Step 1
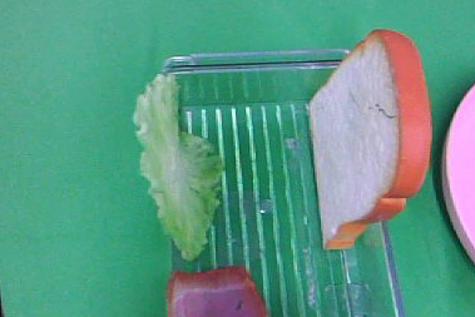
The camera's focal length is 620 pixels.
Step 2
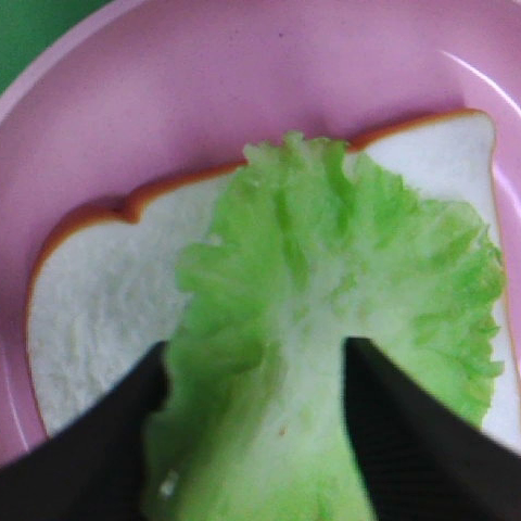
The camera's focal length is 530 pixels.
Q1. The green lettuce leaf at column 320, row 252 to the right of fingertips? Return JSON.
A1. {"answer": true}

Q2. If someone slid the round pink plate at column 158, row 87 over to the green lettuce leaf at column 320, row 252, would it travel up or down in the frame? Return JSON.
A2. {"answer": "down"}

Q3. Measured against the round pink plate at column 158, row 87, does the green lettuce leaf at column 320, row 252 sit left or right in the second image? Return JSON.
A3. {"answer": "right"}

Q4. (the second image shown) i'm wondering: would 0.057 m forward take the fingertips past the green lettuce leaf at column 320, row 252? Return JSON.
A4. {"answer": true}

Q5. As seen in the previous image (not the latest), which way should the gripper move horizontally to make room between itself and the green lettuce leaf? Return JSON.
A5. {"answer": "right"}

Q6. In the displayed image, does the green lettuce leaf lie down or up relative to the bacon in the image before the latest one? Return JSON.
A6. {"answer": "up"}

